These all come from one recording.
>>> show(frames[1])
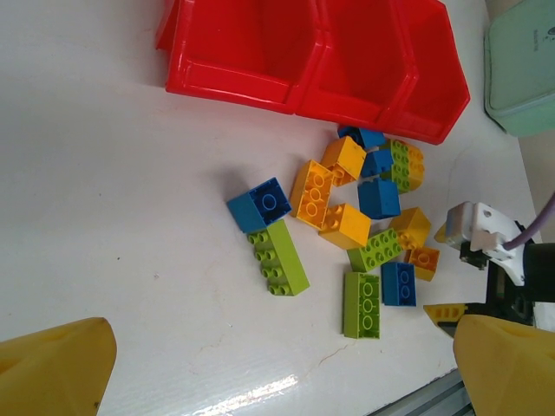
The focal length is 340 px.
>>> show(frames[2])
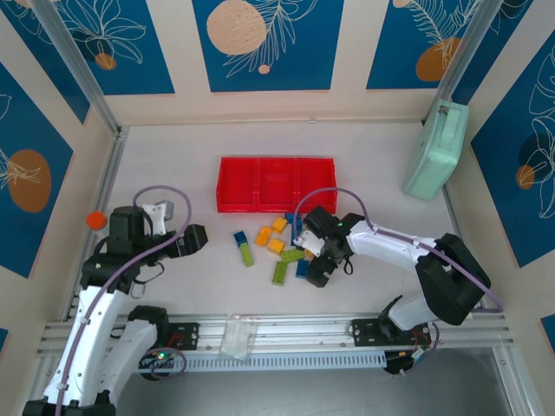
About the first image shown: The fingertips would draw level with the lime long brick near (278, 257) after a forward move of 166 millimetres.
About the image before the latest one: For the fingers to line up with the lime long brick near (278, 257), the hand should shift 2 millimetres left.
